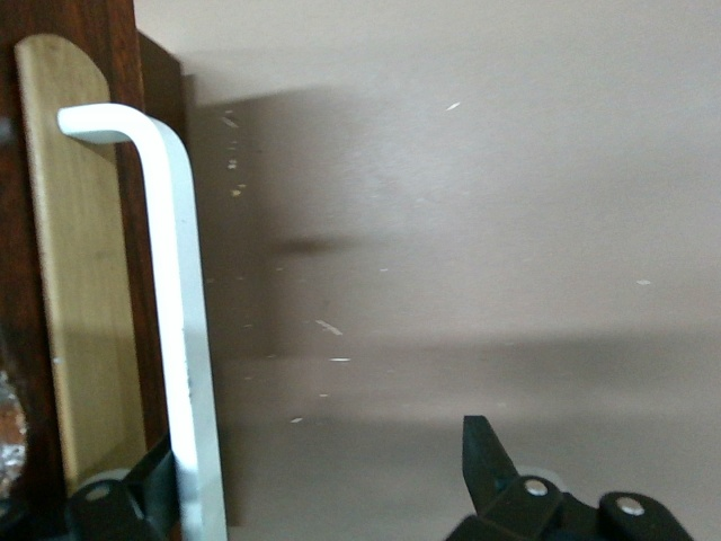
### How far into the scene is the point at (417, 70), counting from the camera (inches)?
Around 9.9 in.

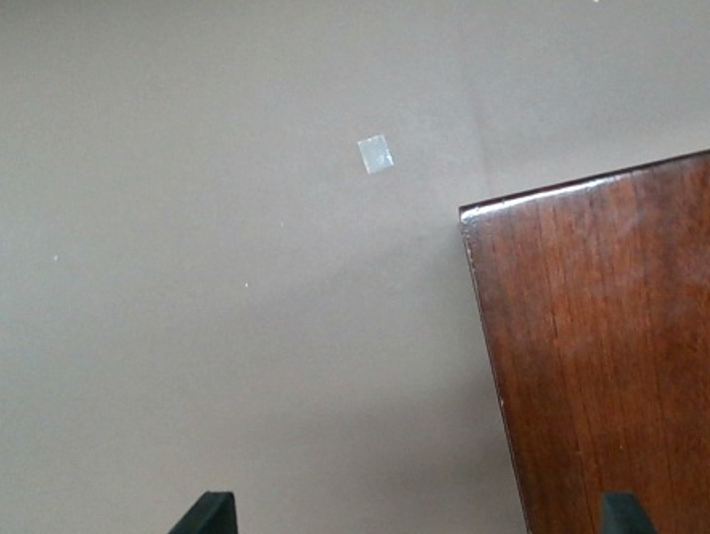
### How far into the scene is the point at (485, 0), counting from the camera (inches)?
Around 21.2 in.

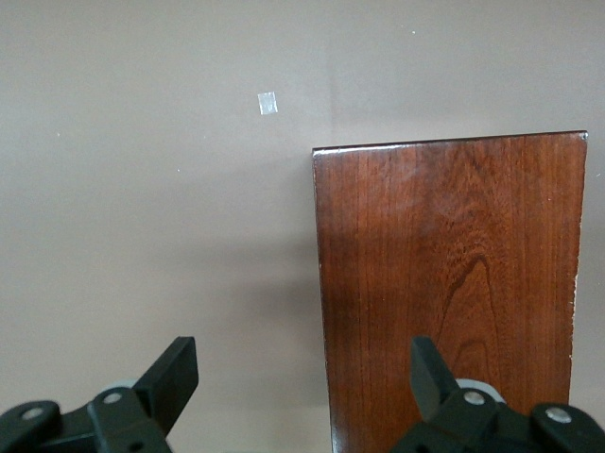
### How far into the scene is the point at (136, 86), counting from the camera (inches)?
Around 20.6 in.

